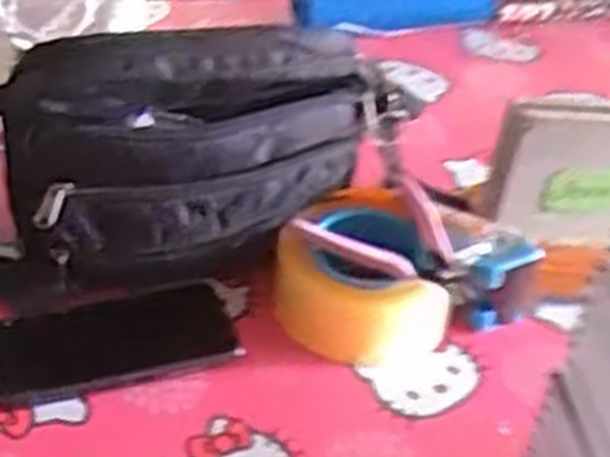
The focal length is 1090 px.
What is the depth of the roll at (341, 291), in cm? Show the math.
Endpoints: (272, 300), (452, 300)
Actual size ~ 12.5 cm
Apparent size = 452 - 272 = 180 px
Depth = focal length * actual size / apparent size = 1090 * 12.5 / 180 = 75.7 cm
